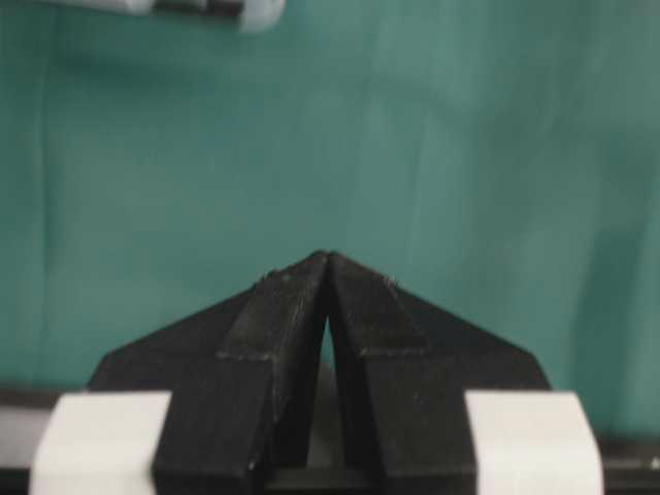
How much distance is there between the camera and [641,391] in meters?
0.480

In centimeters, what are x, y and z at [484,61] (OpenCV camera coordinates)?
(10.7, -11.8, 42.6)

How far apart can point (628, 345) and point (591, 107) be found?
0.173 metres

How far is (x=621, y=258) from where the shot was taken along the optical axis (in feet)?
1.499

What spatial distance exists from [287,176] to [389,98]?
0.084m

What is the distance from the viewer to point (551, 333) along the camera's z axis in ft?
1.531

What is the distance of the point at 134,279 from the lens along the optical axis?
17.36 inches

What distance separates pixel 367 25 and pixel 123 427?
15.02 inches

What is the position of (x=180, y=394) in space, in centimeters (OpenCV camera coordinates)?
(-1.9, 2.0, 8.8)

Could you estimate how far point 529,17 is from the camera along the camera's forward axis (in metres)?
0.422

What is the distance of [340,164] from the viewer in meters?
0.433

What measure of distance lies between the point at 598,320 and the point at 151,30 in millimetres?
361

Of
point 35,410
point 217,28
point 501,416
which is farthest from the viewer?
point 35,410

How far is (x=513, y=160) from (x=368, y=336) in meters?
0.366

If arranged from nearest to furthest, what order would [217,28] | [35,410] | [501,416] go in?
[501,416], [217,28], [35,410]

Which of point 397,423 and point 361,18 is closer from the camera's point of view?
point 397,423

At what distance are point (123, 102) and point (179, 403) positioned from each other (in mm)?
364

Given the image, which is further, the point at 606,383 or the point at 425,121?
the point at 606,383

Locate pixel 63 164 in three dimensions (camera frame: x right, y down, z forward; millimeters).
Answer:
(-165, -50, 423)

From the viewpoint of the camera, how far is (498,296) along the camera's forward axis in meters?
0.459

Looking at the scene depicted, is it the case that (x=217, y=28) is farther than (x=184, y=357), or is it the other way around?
(x=217, y=28)

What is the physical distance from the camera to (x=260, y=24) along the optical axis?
412mm

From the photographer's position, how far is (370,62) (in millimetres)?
422
